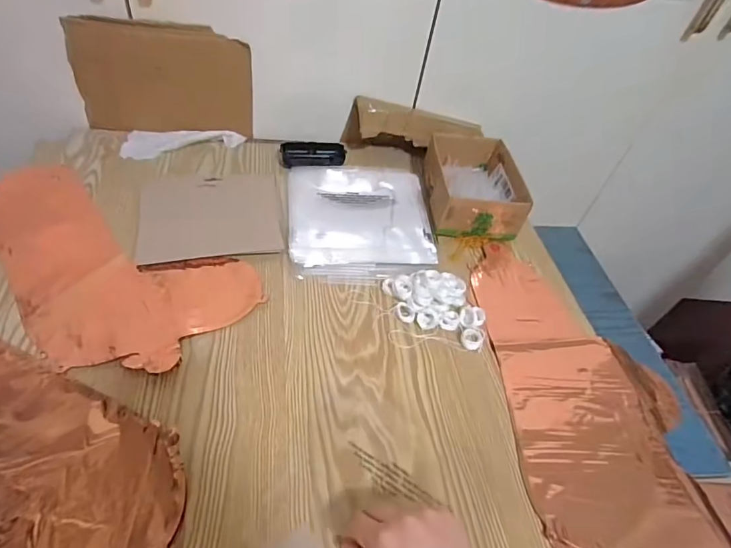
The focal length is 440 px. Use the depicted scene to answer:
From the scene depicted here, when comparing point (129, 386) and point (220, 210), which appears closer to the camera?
point (129, 386)

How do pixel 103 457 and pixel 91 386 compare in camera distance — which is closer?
pixel 103 457

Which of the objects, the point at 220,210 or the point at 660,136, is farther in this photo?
the point at 660,136

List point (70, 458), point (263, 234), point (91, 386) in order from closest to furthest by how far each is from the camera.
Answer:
point (70, 458) < point (91, 386) < point (263, 234)

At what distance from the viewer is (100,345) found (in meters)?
0.47

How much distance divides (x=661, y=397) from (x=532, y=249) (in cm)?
24.8

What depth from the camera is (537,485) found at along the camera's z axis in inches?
17.93

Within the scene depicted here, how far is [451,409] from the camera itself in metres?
0.50

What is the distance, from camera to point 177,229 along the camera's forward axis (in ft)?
2.00

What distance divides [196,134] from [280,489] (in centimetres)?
61.4

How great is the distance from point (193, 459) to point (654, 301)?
1470 millimetres

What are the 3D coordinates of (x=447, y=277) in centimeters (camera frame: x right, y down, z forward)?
(10.4, 0.4, 59.5)

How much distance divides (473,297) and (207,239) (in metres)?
0.38

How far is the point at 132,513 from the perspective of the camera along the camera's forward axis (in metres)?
0.37

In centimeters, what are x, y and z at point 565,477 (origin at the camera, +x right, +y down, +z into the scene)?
(20.0, 20.6, 47.2)

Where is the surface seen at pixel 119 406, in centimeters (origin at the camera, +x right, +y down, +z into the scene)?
(-25.1, 13.4, 43.1)

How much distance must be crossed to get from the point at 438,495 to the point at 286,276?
0.31 metres

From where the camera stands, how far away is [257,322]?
1.745 feet

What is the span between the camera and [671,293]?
141.3cm

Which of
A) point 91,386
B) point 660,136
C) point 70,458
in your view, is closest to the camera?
point 70,458

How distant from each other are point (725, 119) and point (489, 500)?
47.88 inches

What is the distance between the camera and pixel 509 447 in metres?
0.48

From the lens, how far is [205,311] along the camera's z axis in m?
0.53
